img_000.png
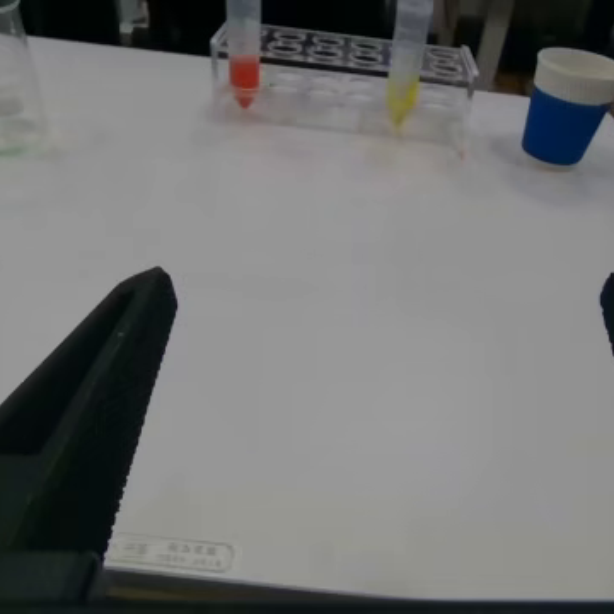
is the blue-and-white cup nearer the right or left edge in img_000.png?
Right.
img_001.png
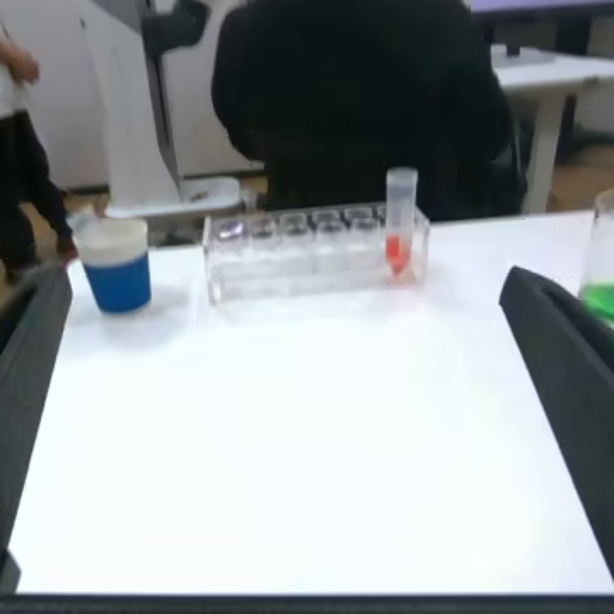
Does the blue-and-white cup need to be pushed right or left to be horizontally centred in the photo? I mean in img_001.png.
Right.
